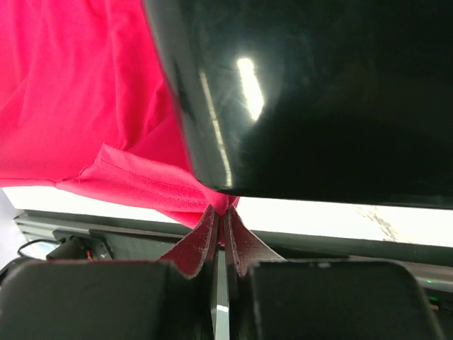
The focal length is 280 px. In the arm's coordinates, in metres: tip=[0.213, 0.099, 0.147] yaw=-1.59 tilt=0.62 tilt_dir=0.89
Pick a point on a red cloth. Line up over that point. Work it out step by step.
Red cloth: at (88, 127)
Spot straight below the gripper: (295, 131)
Gap right in the image ≈ -0.252 m
Gap up in the image ≈ -0.028 m
Image right, in the arm's axes = (cos(yaw), sin(yaw)) = (cos(-1.59), sin(-1.59)) = (-0.019, -1.000)
Image up, in the arm's axes = (-sin(yaw), cos(yaw)) = (1.000, -0.019)
Move = gap right × image right + gap up × image up = -0.252 × (-0.019, -1.000) + (-0.028) × (1.000, -0.019) = (-0.023, 0.253) m
New position = tip + move = (0.213, 0.099) + (-0.023, 0.253) = (0.190, 0.352) m
Length of the move = √((-0.023)² + 0.253²) = 0.254 m
Lined up already (within 0.02 m)? 0.254 ≥ 0.02, so no
